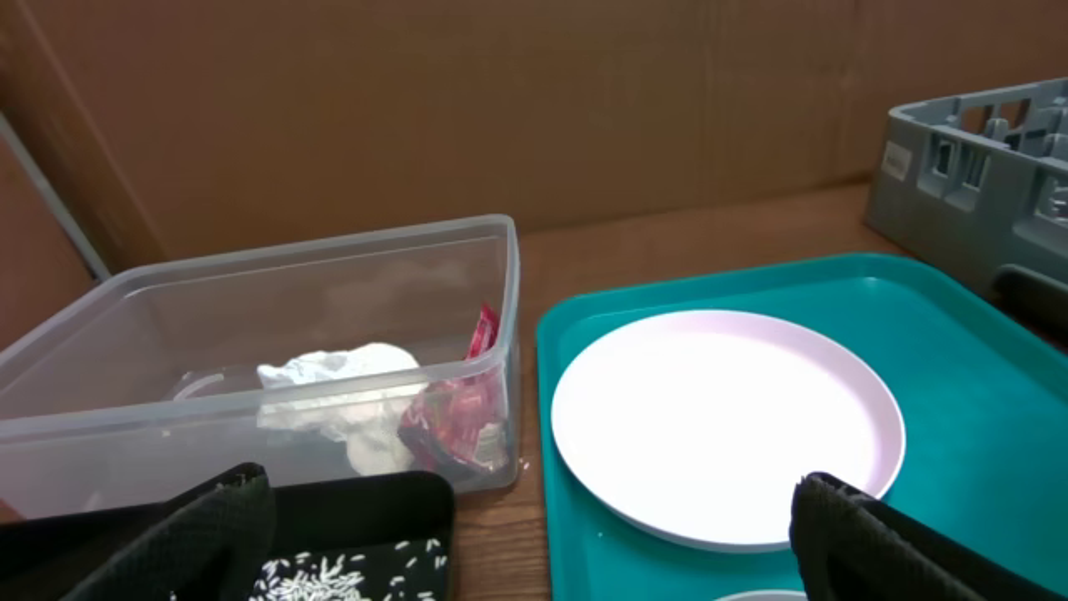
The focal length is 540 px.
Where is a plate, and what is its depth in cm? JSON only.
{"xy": [718, 424], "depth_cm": 31.6}
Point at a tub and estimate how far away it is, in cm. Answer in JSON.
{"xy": [100, 361], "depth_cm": 38.2}
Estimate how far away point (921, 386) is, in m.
0.32
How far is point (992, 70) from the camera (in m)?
0.54
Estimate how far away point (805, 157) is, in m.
0.58
